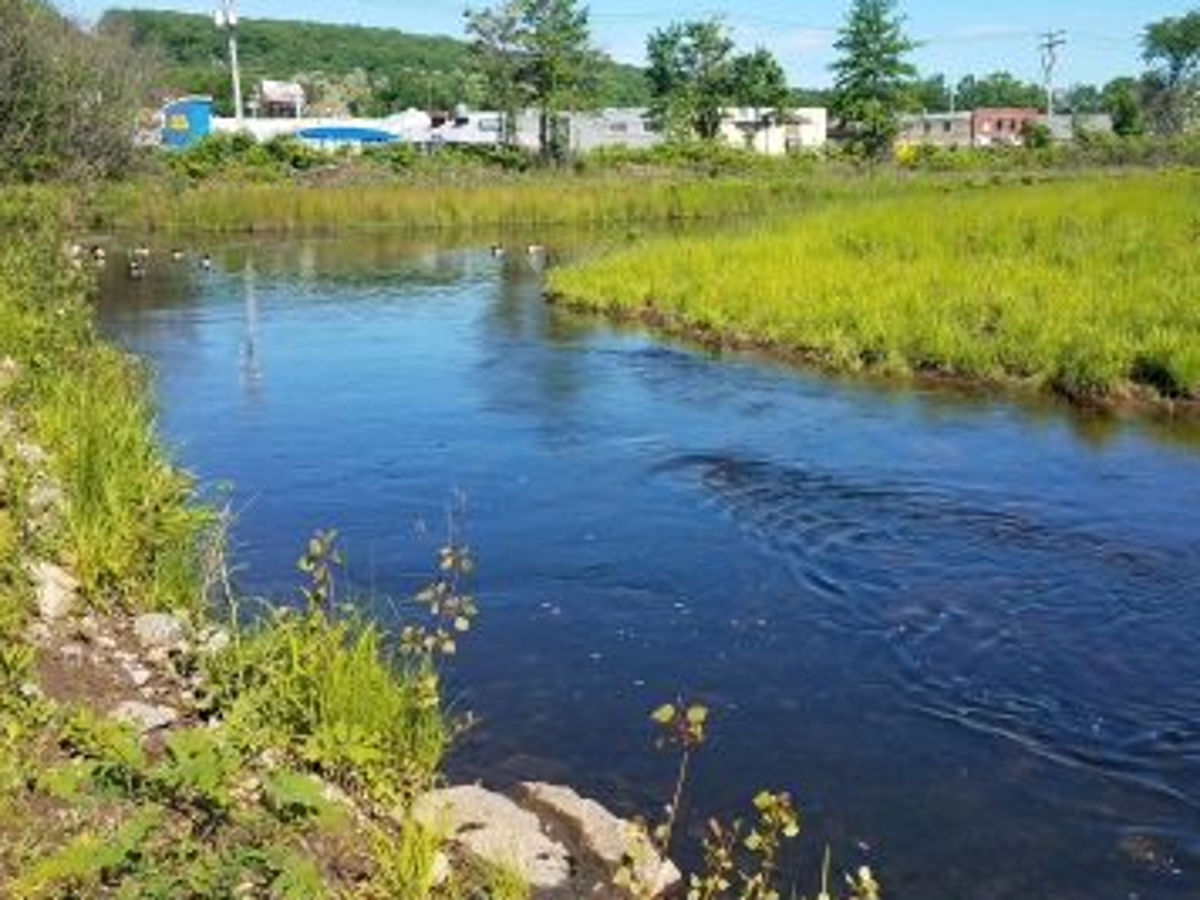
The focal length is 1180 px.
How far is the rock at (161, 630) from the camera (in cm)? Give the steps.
Edges: (132, 630), (183, 630)
Actual size ≈ 23.2 cm
Size in the image = 183 − 132 = 51 px
Depth = focal length × actual size / size in the image = 1180 × 23.2 / 51 = 536.8 cm
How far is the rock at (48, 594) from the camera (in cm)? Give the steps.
Edges: (36, 559), (54, 620)
Actual size ≈ 29.2 cm
Size in the image = √((54 − 36)² + (620 − 559)²) = 64 px
Depth = focal length × actual size / size in the image = 1180 × 29.2 / 64 = 538.4 cm
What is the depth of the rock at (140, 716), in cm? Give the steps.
Edges: (112, 710), (175, 722)
Actual size ≈ 24.4 cm
Size in the image = √((175 − 112)² + (722 − 710)²) = 64 px
Depth = focal length × actual size / size in the image = 1180 × 24.4 / 64 = 449.9 cm
